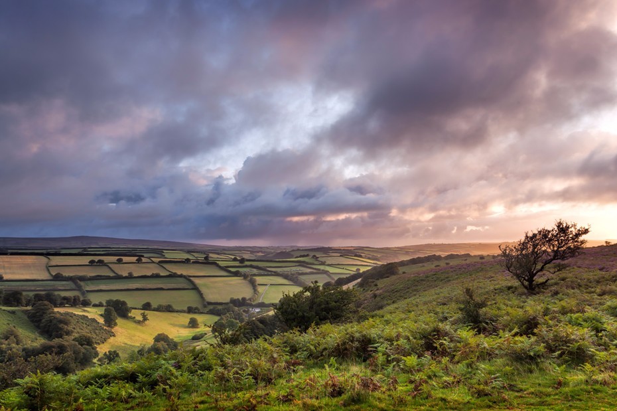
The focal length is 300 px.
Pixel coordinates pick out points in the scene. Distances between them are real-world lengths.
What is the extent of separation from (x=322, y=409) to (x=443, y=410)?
313cm

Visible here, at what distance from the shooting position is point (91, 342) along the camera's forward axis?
54500 mm

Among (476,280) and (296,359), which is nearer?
(296,359)

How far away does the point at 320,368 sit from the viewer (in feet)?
41.9

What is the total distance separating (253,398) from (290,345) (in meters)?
7.57

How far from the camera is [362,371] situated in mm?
10945

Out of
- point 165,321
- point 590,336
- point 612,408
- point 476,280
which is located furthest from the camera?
point 165,321

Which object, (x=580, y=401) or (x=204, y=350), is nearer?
(x=580, y=401)

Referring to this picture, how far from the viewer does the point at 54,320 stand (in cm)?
5941

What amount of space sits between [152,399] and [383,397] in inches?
291

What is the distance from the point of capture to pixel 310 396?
8992 millimetres

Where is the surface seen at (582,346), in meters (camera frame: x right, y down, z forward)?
(9.99, 5.16, 10.85)

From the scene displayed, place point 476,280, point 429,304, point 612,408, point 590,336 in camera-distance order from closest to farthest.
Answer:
point 612,408, point 590,336, point 429,304, point 476,280

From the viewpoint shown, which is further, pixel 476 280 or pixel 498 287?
pixel 476 280

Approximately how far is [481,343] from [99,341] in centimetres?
6750

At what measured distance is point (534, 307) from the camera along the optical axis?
1798 centimetres

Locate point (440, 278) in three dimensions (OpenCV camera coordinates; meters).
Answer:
(22.23, 12.26, 49.94)

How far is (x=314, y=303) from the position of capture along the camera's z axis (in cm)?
3184

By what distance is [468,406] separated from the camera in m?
7.86

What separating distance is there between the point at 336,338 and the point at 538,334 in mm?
8723

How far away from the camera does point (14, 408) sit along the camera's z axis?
8.71 metres

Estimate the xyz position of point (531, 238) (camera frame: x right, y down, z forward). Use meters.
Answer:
(23.06, 3.37, 30.80)

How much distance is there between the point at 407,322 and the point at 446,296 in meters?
17.5
